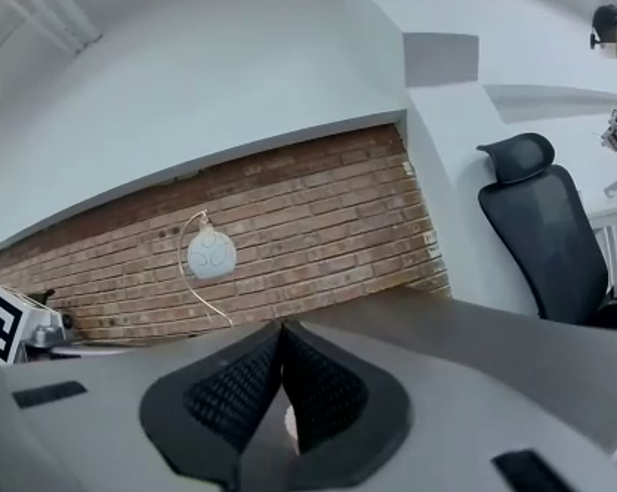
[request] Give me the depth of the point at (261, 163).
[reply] 90.3 centimetres
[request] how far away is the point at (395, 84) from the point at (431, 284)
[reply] 83.6 centimetres
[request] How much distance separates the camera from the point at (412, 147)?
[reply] 84.8 centimetres
